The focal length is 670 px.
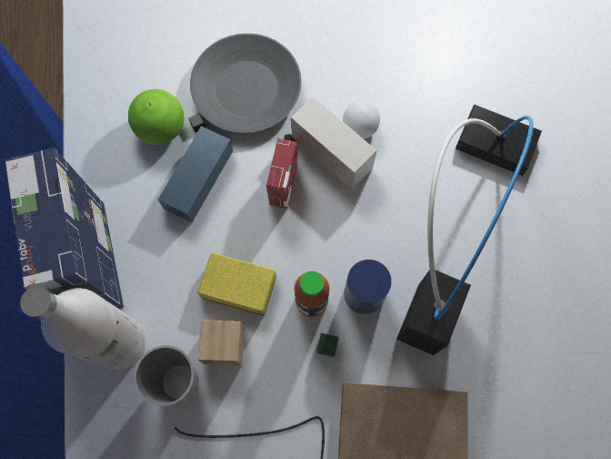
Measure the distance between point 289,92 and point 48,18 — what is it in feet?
4.000

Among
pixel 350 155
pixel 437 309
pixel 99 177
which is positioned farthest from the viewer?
pixel 99 177

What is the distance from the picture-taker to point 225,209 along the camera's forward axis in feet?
3.314

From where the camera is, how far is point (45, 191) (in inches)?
31.47

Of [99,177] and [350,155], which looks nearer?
[350,155]

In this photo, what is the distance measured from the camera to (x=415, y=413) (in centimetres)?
88.9

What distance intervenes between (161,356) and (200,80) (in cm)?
43.6

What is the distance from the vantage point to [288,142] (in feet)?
3.118

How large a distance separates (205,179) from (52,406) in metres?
0.673

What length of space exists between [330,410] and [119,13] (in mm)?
717

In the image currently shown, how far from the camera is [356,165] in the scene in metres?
0.957

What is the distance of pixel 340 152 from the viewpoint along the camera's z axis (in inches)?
37.92

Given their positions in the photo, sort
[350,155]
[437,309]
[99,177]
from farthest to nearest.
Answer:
[99,177] > [350,155] > [437,309]

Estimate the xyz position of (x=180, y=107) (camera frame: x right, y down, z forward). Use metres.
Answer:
(-0.186, -0.180, 1.003)

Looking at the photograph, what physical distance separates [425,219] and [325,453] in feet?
1.195

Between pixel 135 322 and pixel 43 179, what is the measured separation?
0.765 feet

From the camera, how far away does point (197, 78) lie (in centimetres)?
105.3

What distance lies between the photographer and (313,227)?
100.1 centimetres

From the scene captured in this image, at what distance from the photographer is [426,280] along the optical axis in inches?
34.16

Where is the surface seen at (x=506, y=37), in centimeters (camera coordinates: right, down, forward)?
(32.8, -31.1, 109.3)

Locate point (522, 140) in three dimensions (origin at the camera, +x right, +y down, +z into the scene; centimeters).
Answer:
(32.6, -13.3, 100.9)
